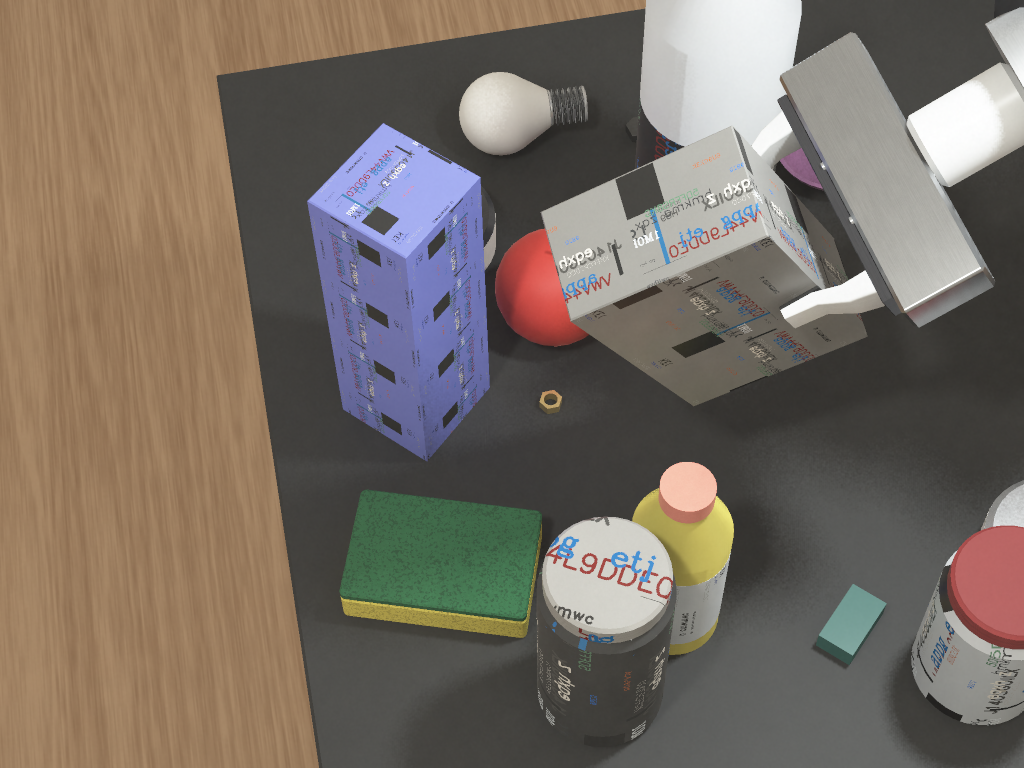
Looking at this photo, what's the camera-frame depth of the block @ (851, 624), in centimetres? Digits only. 108.3
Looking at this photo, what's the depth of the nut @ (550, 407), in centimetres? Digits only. 117.4
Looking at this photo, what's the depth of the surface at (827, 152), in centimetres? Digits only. 93.5
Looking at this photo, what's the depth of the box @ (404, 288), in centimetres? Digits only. 100.7
